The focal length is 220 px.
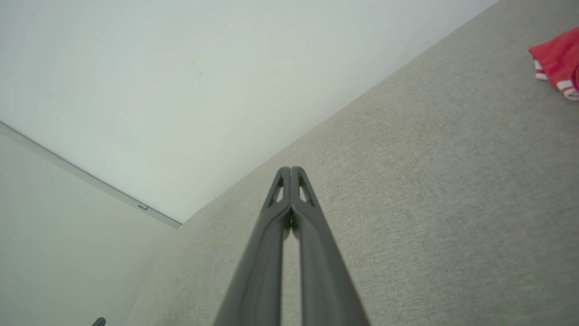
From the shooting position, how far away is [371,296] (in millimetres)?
183

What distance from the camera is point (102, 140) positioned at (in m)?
0.772

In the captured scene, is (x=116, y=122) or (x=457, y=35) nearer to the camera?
(x=457, y=35)

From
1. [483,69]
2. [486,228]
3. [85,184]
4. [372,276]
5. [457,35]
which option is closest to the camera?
[486,228]

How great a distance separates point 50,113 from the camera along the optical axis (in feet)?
2.325

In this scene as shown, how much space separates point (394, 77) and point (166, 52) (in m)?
0.560

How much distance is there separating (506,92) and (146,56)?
29.07 inches

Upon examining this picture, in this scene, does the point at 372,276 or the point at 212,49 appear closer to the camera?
the point at 372,276

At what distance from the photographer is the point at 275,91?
60.9 cm

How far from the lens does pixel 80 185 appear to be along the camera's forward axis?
84.3 cm

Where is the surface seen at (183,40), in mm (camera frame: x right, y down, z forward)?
(-266, -303, 557)

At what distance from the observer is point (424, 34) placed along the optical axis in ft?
1.617

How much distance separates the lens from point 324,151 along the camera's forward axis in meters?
0.376

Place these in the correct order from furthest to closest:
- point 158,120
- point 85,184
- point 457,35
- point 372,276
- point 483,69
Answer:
point 85,184 > point 158,120 > point 457,35 > point 483,69 > point 372,276

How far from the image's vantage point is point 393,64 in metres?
0.538

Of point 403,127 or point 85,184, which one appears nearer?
point 403,127

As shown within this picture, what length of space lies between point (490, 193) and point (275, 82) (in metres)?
0.524

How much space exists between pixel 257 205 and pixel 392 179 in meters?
0.254

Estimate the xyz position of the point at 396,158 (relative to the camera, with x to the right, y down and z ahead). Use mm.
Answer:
(124, -2, 254)

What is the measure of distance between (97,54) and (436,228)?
84.7 cm

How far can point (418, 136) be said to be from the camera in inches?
9.91

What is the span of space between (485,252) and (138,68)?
0.791 m

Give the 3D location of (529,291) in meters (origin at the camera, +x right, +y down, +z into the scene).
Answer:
(0.146, 0.080, 0.123)
